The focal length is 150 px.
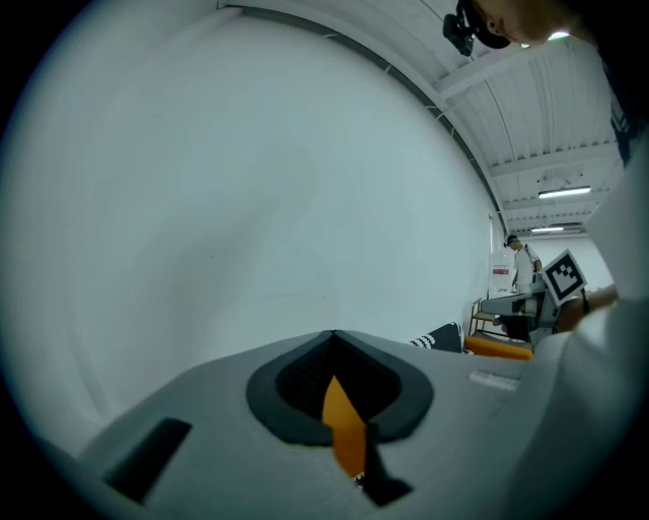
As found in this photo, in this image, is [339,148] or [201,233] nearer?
[201,233]

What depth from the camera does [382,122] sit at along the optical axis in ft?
2.170

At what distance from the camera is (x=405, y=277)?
681 mm

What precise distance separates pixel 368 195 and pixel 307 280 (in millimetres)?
412

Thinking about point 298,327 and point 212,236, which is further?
point 298,327

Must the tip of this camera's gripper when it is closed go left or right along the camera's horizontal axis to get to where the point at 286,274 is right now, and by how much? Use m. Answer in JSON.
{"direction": "left", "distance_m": 0.133}

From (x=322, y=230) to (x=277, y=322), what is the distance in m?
0.321

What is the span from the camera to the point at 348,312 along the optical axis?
0.534 m

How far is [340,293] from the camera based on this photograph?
20.49 inches

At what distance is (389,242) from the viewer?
2.081ft

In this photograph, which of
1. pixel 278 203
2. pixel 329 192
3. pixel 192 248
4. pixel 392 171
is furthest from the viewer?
pixel 392 171

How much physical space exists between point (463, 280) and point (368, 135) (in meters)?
1.359

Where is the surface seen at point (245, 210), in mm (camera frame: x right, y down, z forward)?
(-232, -129, 387)

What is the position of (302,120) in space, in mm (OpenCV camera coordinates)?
(-99, -516, 459)

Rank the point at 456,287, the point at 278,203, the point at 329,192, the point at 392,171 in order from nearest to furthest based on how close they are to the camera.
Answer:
the point at 278,203 < the point at 329,192 < the point at 392,171 < the point at 456,287

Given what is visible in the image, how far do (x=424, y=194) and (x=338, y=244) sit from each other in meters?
0.685

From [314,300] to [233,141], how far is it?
0.564 meters

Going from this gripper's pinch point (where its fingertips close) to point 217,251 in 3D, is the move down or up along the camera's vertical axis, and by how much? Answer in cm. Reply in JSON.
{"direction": "up", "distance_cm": 6.8}

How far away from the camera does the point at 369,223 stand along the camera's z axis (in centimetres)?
58.4

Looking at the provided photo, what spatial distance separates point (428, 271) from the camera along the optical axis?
0.781 meters

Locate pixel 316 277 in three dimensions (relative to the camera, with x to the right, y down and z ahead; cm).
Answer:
(-3.8, 6.6, 48.3)

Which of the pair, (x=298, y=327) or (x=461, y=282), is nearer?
(x=298, y=327)

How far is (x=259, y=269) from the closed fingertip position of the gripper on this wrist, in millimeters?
357

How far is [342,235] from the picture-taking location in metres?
0.527

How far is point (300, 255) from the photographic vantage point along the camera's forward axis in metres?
0.461

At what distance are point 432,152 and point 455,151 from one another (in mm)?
813

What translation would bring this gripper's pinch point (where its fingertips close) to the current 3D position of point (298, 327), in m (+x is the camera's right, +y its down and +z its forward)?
(-0.102, 0.167, 0.338)
